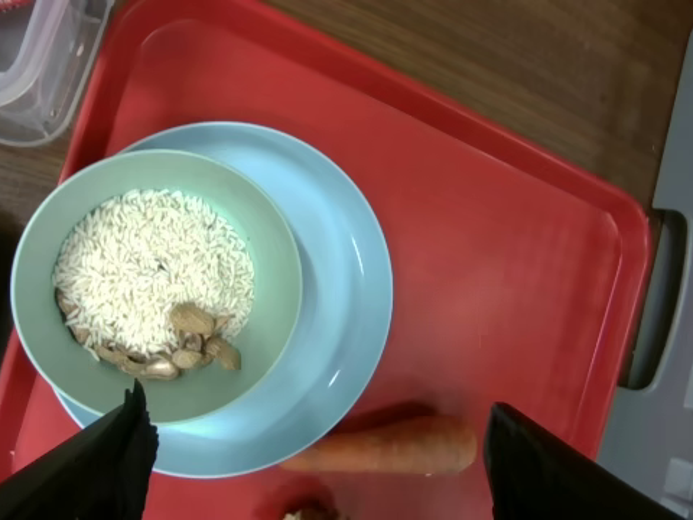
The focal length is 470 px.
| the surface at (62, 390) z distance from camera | 0.18 meters |
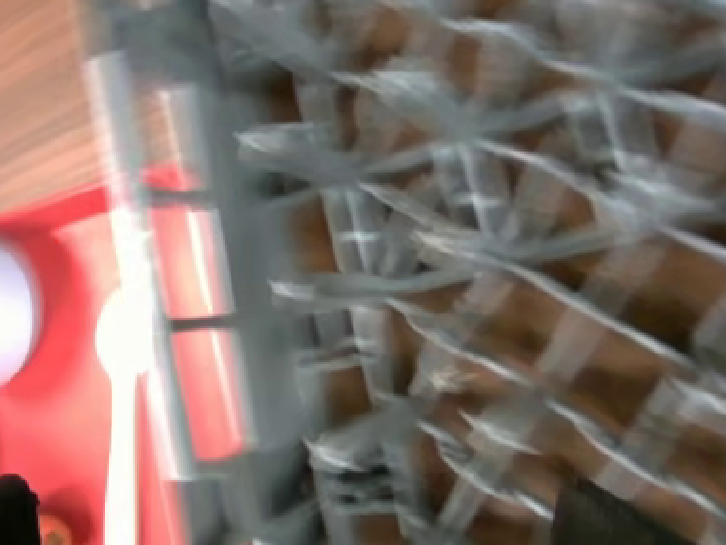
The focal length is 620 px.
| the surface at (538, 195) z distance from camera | 0.25 meters |
